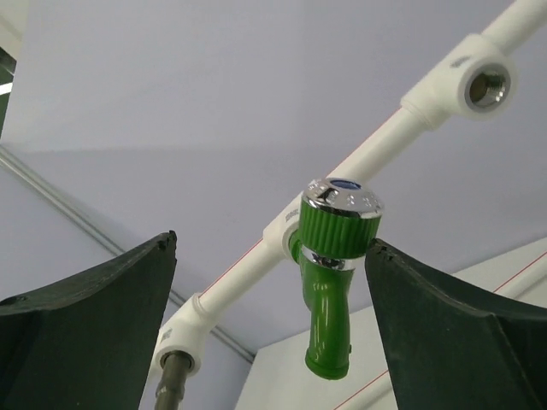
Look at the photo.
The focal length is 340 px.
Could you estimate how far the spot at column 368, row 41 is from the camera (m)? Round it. Somewhere near 0.46 meters.
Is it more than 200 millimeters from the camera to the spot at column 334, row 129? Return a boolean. True
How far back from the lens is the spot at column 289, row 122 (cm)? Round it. The depth is 57 centimeters.
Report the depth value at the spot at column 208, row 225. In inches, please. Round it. It's about 31 inches away.
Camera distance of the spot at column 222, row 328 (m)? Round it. The depth is 1.03 meters.
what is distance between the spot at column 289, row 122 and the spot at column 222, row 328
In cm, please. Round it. I'd say 72 centimeters.
